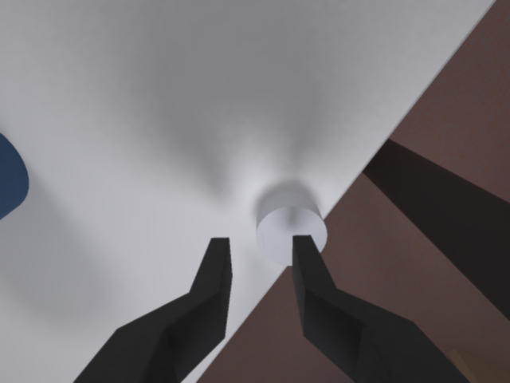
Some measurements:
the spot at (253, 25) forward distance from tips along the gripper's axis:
36 mm
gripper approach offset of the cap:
23 mm
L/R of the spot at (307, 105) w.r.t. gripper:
right
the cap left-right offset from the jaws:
right by 13 mm
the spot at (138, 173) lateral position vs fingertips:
left by 65 mm
